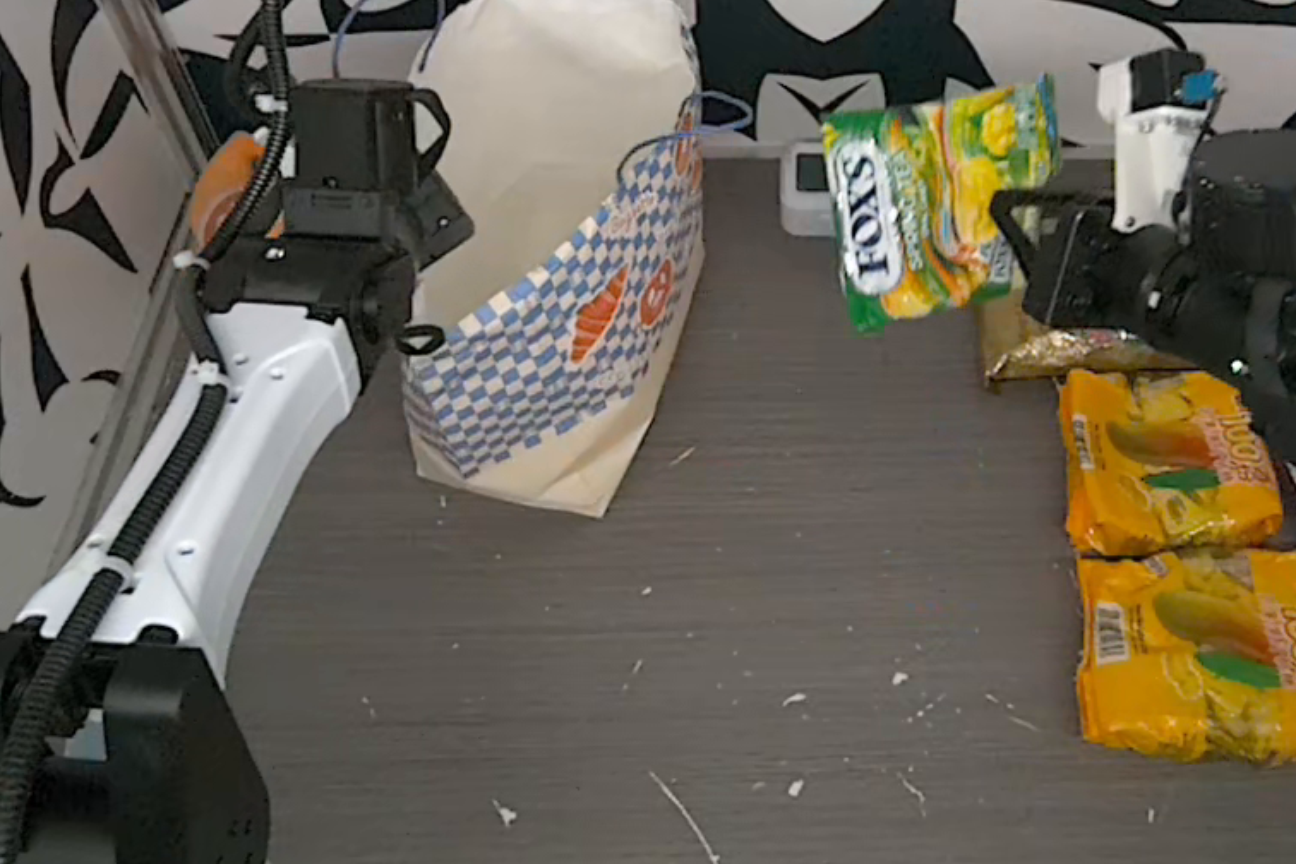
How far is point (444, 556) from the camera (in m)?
0.980
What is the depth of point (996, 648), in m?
0.921
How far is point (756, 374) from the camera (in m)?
1.054
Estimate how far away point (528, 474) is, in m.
0.920
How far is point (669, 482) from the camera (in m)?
1.012
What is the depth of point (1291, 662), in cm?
85.6
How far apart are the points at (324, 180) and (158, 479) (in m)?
0.203
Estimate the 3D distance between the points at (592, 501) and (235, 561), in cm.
47.4
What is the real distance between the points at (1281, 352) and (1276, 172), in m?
0.078
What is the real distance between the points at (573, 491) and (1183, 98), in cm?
52.7
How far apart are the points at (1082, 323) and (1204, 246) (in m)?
0.104
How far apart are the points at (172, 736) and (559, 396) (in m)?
0.464
